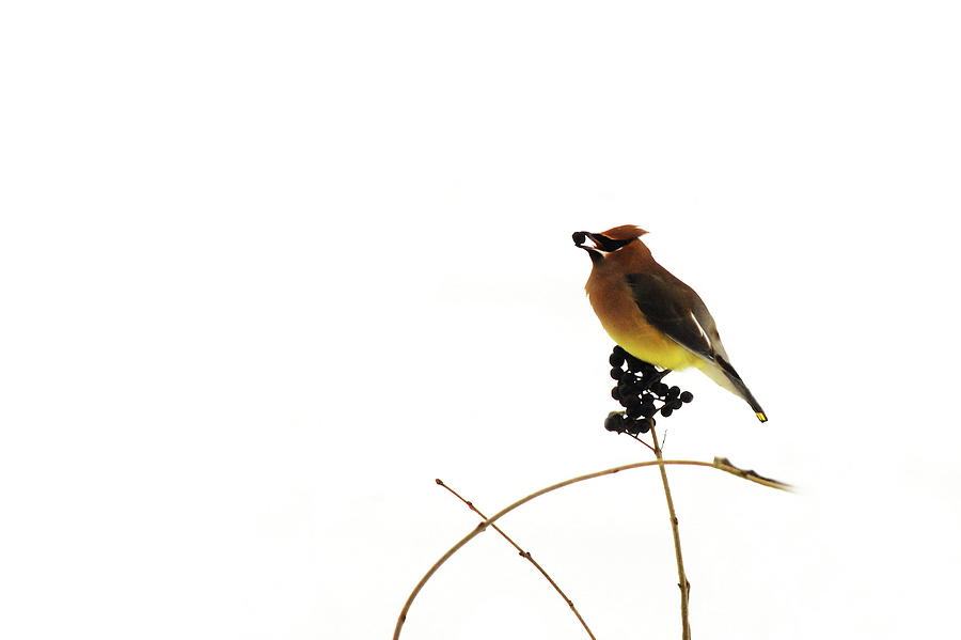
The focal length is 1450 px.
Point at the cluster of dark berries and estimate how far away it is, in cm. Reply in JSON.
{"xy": [641, 394], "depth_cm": 81.2}
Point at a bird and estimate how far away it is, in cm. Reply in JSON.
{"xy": [654, 310], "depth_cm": 84.4}
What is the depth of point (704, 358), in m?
0.864
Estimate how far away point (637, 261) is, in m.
0.862
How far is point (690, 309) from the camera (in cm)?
87.5
